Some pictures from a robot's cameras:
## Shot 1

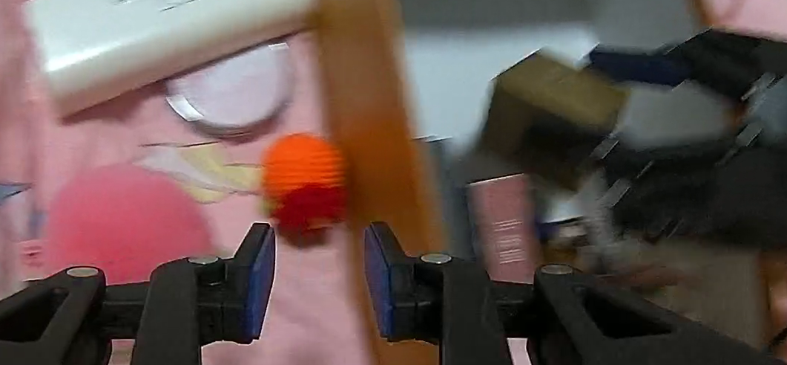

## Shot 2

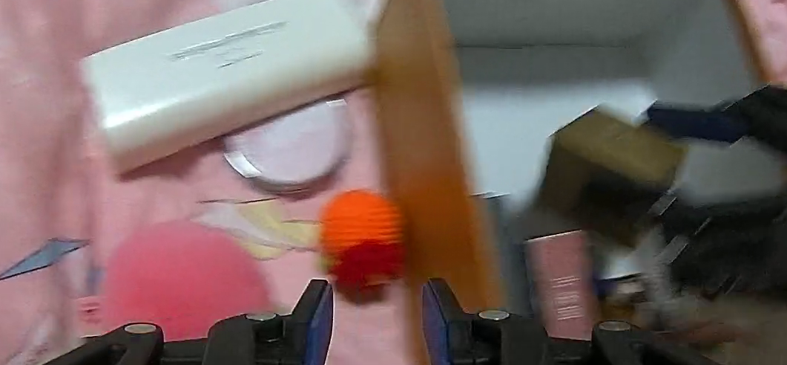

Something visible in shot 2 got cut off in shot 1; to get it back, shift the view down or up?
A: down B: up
B: up
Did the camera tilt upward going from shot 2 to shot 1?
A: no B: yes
A: no
